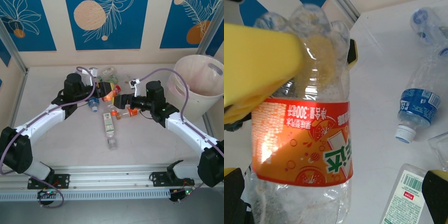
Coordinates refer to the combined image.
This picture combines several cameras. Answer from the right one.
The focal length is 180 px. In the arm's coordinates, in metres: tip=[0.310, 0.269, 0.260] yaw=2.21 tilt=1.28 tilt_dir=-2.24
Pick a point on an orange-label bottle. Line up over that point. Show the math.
Orange-label bottle: at (304, 140)
Going straight down, the gripper lands at: (332, 177)
Error right in the image ≈ 0.005 m, ignoring height (the point only appears left of the landing spot because of the viewpoint)
Error up in the image ≈ 0.008 m
Image right, in the arm's axes = (cos(yaw), sin(yaw)) = (cos(2.21), sin(2.21)) = (-0.597, 0.803)
Image up, in the arm's axes = (-sin(yaw), cos(yaw)) = (-0.803, -0.597)
Move = error right * image right + error up * image up = 0.005 * (-0.597, 0.803) + 0.008 * (-0.803, -0.597) = (-0.009, -0.001) m
Goal = tip + move = (0.310, 0.269) + (-0.009, -0.001) = (0.301, 0.268) m
Distance to move = sqrt((-0.009)^2 + (-0.001)^2) = 0.009 m
Lined up before moving (within 0.02 m)? 0.009 < 0.02, so yes
